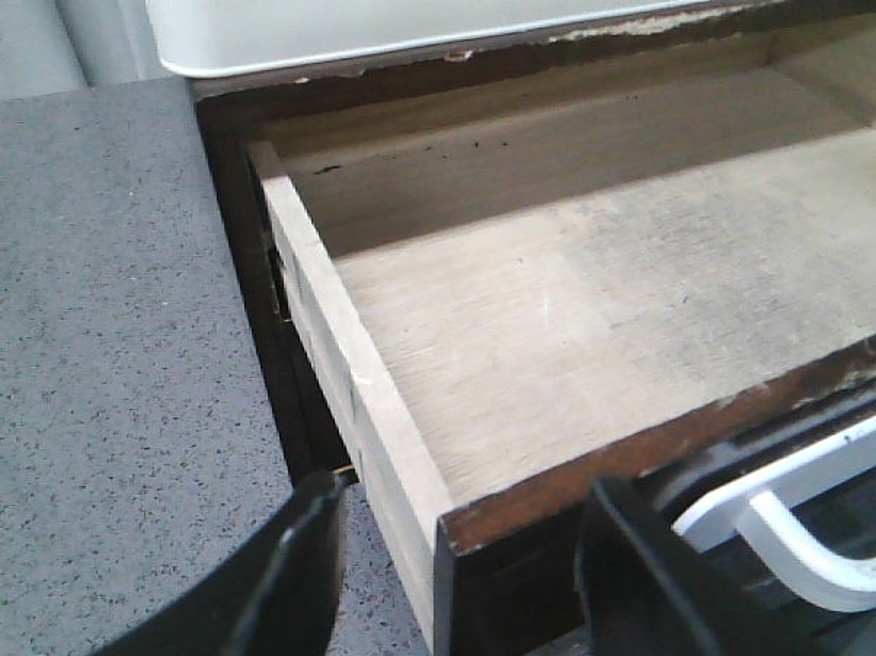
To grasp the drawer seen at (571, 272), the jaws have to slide right.
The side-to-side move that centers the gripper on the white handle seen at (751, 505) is 59 mm to the right.
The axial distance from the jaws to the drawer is 193 mm.
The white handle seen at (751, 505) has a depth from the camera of 149 mm.
